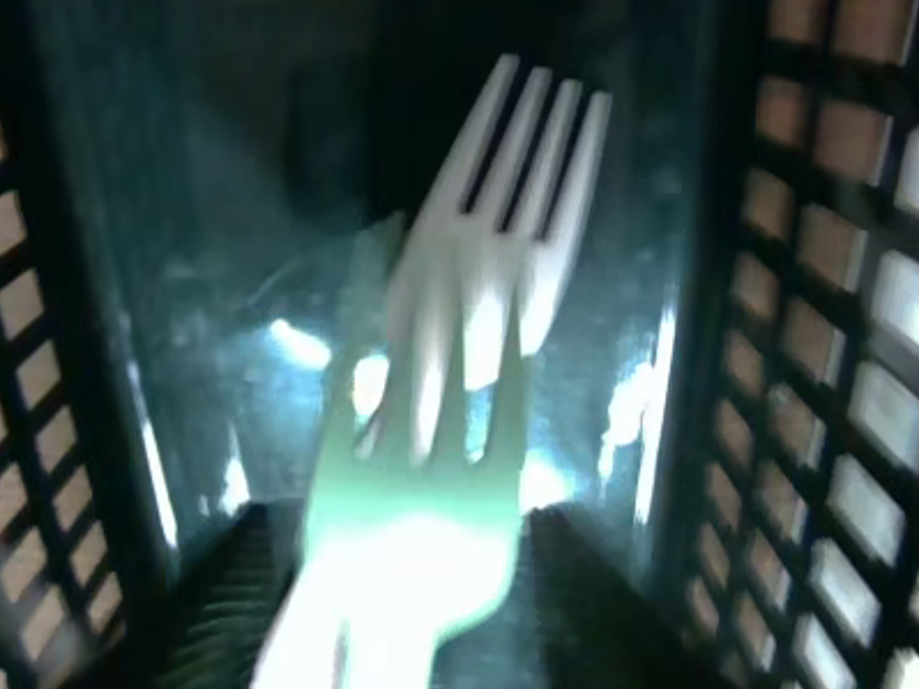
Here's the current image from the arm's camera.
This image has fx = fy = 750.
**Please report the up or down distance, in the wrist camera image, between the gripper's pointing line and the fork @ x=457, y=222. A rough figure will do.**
That's 29 mm up, gripper frame.

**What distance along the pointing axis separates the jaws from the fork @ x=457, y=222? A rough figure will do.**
Estimated 37 mm.

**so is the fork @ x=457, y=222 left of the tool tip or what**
no

